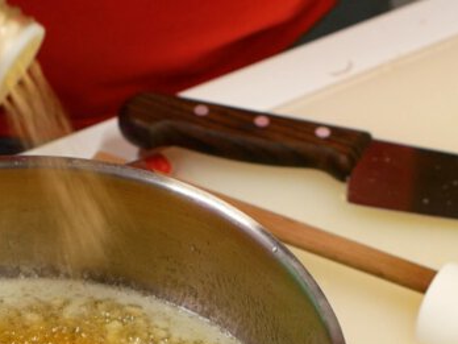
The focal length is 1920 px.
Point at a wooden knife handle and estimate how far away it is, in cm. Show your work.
Pixel: (240, 135)
Edges: (119, 116), (361, 153)
Size in the image = √((361 - 119)² + (153 - 116)²) = 245 px
Physical size ≈ 12.0 cm
Distance from the camera = focal length · physical size / size in the image = 1920 · 12.0 / 245 = 94.0 cm
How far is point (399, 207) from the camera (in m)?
0.928
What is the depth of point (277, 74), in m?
1.020
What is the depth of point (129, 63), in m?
1.087
